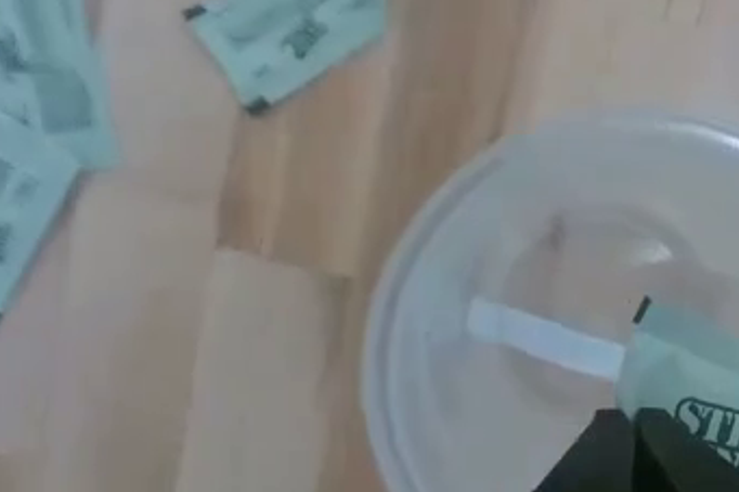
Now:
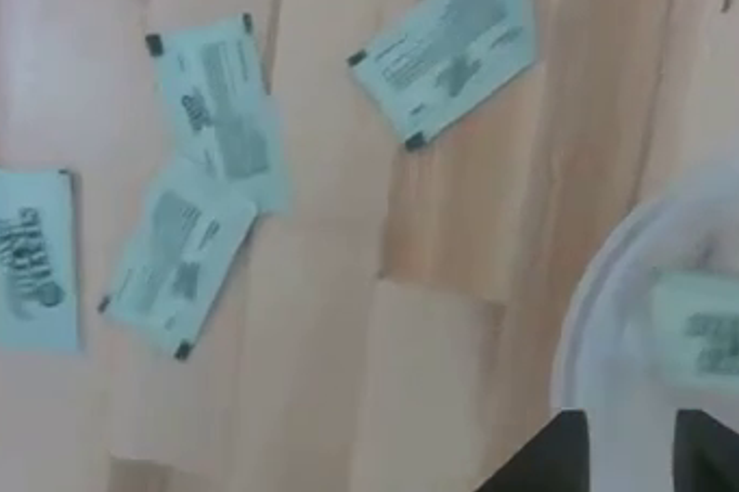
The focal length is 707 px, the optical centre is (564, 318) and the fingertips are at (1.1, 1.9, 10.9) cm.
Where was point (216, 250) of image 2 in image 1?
[30, 210]
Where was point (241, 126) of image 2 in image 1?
[61, 76]
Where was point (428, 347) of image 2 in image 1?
[269, 323]
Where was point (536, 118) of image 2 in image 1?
[386, 88]
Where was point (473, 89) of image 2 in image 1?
[321, 54]
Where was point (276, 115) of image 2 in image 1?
[102, 68]
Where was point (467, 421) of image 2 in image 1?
[309, 402]
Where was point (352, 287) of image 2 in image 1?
[187, 256]
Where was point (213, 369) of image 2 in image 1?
[25, 341]
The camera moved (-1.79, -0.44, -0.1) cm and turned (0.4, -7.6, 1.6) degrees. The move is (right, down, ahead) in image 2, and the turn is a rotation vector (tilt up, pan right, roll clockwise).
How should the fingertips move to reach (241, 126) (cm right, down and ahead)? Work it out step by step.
Same point in image 1: (61, 76)
Lens distortion: small
Without the rotation = (61, 76) rotated by (-0.4, 7.6, -1.6) degrees = (186, 112)
Shift in x = 186 - 241 = -55 px
Pixels from centre = 186 - 564 = -378 px
Depth = (focal length * move right - pixels from centre * move ahead) / shift = (707 * (-1.79) - (-378) * (-0.1)) / (-55) = (-1265.53 - 37.8) / (-55) = -1303.33 / (-55) = 23.7 cm
Right of the camera = (x - centre x) * depth / focal length = (241 - 564) * 23.7 / 707 = -10.8 cm
Down from the camera = (y - centre y) * depth / focal length = (126 - 318) * 23.7 / 707 = -6.4 cm
Offset = (right, down, depth) - fingertips = (-10.8, -6.4, 23.7) - (1.1, 1.9, 10.9) = (-11.9, -8.3, 12.8) cm
Between the fingers? no
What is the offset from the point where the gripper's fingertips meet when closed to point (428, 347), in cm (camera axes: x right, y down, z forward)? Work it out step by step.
Same point in image 1: (269, 323)
Lens distortion: small
Without the rotation = (269, 323) rotated by (-0.4, 7.6, -1.6) degrees = (374, 334)
Shift in x = 374 - 428 = -54 px
Pixels from centre = 374 - 564 = -190 px
Depth = (focal length * move right - pixels from centre * move ahead) / shift = (707 * (-1.79) - (-190) * (-0.1)) / (-54) = (-1265.53 - 19) / (-54) = -1284.53 / (-54) = 23.8 cm
Right of the camera = (x - centre x) * depth / focal length = (428 - 564) * 23.8 / 707 = -4.6 cm
Down from the camera = (y - centre y) * depth / focal length = (347 - 318) * 23.8 / 707 = 1.0 cm
Offset = (right, down, depth) - fingertips = (-4.6, 1.0, 23.8) - (1.1, 1.9, 10.9) = (-5.7, -0.9, 12.9) cm
Between the fingers? no
